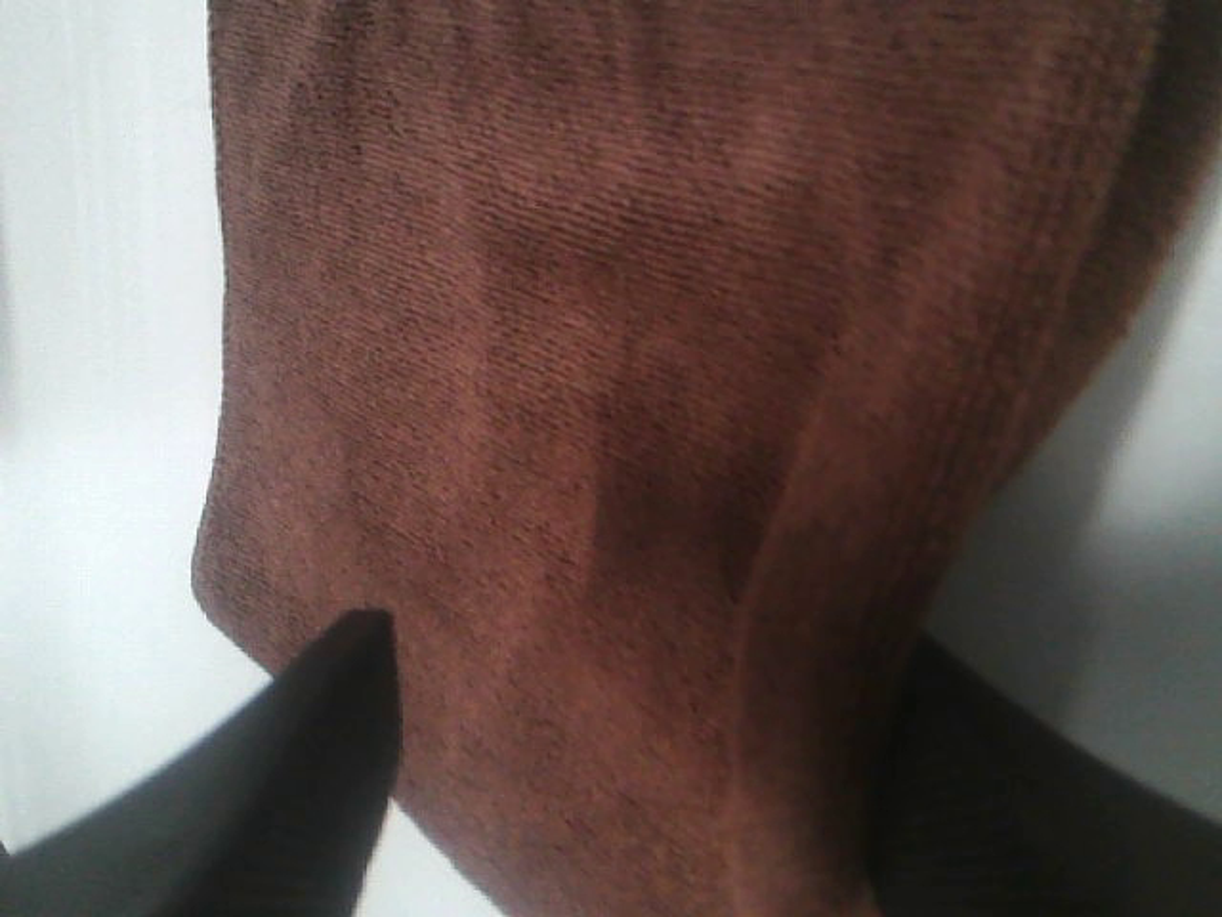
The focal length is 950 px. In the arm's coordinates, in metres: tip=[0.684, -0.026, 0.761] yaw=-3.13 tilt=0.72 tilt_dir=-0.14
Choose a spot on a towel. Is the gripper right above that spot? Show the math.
Towel: pixel (631, 346)
Spot straight below the gripper: (654, 648)
Gap right in the image ~ -0.005 m
Gap up in the image ~ 0.040 m
Image right, in the arm's axes = (cos(yaw), sin(yaw)) = (cos(-3.13), sin(-3.13)) = (-1.000, -0.012)
Image up, in the arm's axes = (-sin(yaw), cos(yaw)) = (0.012, -1.000)
Move = gap right * image right + gap up * image up = -0.005 * (-1.000, -0.012) + 0.040 * (0.012, -1.000) = (0.005, -0.040) m
Target = tip + move = (0.684, -0.026) + (0.005, -0.040) = (0.689, -0.066) m
Length of the move = sqrt(0.005**2 + (-0.040)**2) = 0.040 m
Lined up (within 0.02 m)? 0.040 >= 0.02, so no
